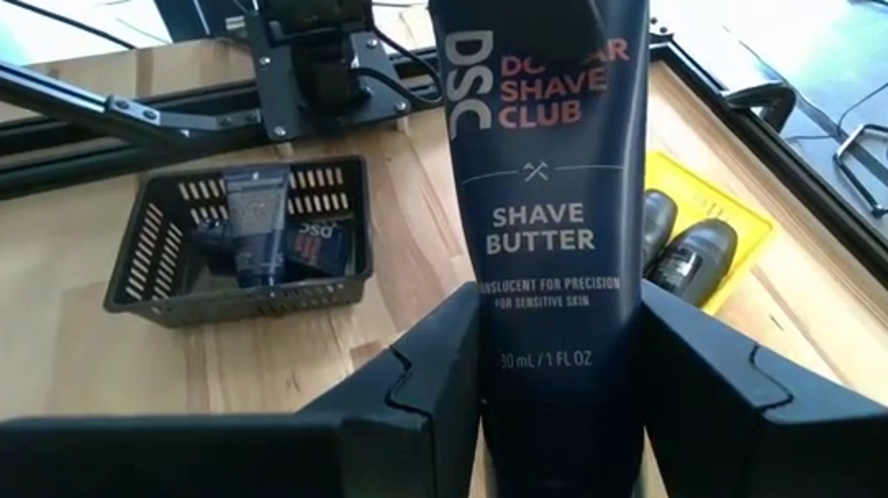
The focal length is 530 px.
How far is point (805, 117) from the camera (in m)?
1.97
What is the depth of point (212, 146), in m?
0.46
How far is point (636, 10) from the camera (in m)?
0.08
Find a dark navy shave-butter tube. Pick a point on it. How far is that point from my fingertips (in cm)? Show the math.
Where the fingertips would meet: pixel (563, 297), depth: about 10.9 cm
Dark navy shave-butter tube: pixel (256, 184), depth: about 37.9 cm
Ahead = object depth - fingertip depth = 37.9 - 10.9 = 27.0 cm
Right of the fingertips: about -19.5 cm
Down from the fingertips: about -3.5 cm
Distance = sqrt(ahead^2 + right^2 + down^2) = sqrt(27.0^2 + (-19.5)^2 + (-3.5)^2) = 33.5 cm
